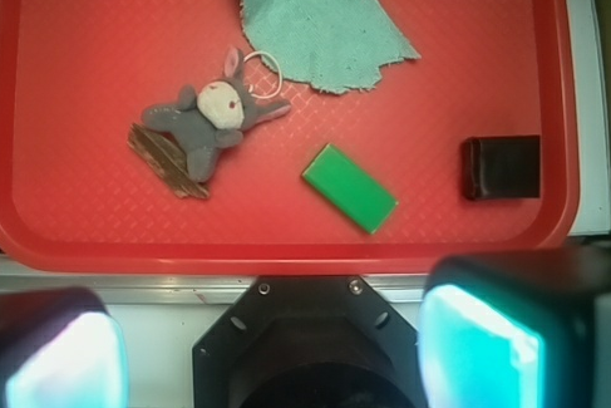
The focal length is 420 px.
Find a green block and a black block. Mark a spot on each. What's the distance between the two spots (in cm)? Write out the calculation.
Green block: at (349, 186), depth ≈ 26.9 cm
Black block: at (502, 168), depth ≈ 26.7 cm
Difference in the image plane ≈ 10.2 cm
Depth difference = 26.9 − 26.7 = 0.2 cm
Distance = √(difference in the image plane² + depth difference²) = √(10.2² + 0.2²) = 10.2 cm
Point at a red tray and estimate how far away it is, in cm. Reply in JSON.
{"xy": [82, 1], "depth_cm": 28.7}
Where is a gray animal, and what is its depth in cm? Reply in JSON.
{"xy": [211, 118], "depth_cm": 24.6}
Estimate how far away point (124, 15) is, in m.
0.286
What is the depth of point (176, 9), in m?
0.287
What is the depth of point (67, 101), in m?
0.283
